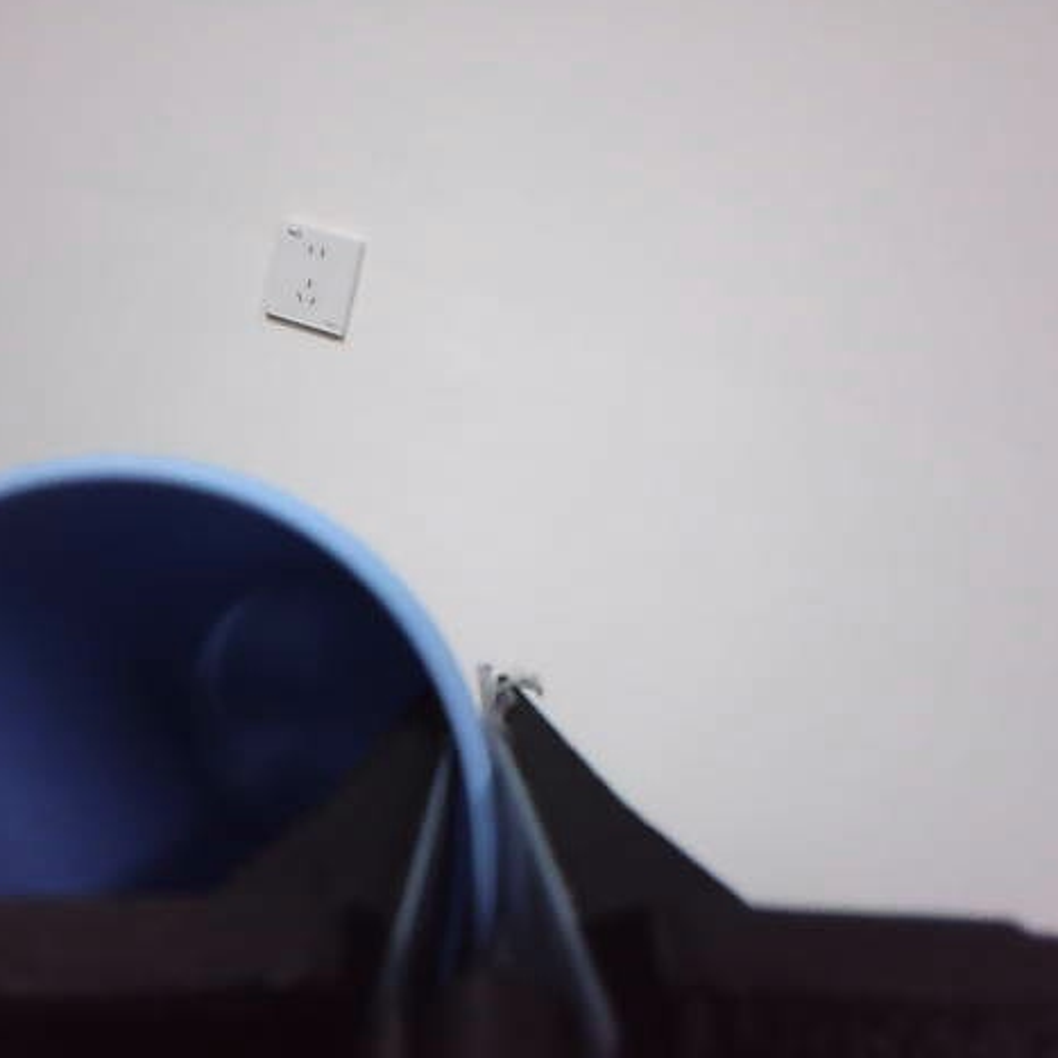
1. How wide is the wall socket, so I know how far to open the claw?
Roughly 0.085 m.
2. Depth comparison between the blue cup and the wall socket: which is farther?
The wall socket.
